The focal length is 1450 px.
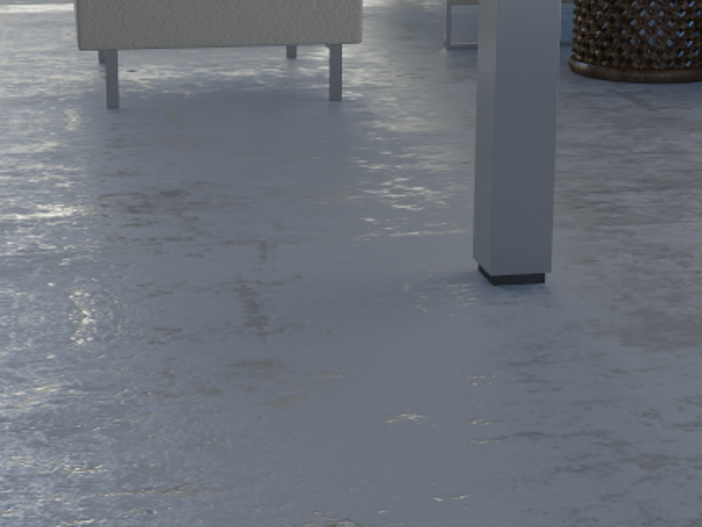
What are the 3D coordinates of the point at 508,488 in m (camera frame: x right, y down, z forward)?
(0.17, 0.25, 1.65)

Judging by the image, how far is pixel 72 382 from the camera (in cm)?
194

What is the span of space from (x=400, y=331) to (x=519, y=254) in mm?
298

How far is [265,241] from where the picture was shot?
2.59 m

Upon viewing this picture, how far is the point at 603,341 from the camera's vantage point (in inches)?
83.1

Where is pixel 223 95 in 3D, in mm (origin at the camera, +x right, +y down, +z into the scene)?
(-349, -458, 3935)

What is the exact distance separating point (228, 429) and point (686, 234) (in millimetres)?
1162

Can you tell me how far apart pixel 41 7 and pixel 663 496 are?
4634 mm

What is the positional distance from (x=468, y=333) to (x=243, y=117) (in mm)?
1651

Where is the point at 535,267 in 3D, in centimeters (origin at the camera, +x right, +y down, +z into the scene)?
(30, 1, 235)

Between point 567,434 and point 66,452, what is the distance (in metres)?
0.60

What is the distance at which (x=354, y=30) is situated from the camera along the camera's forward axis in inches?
150

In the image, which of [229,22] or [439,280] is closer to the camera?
[439,280]

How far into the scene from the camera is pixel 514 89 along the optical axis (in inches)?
88.7

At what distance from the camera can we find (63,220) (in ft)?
8.90

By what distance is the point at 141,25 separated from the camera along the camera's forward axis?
3690mm

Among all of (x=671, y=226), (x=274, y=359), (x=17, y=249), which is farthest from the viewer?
(x=671, y=226)

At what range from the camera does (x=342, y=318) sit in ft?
7.20

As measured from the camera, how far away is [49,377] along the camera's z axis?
1.96m

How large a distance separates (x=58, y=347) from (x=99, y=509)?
1.68ft

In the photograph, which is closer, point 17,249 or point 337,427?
point 337,427

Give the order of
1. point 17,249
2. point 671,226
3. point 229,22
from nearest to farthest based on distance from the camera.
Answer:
1. point 17,249
2. point 671,226
3. point 229,22

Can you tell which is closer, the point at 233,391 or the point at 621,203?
the point at 233,391
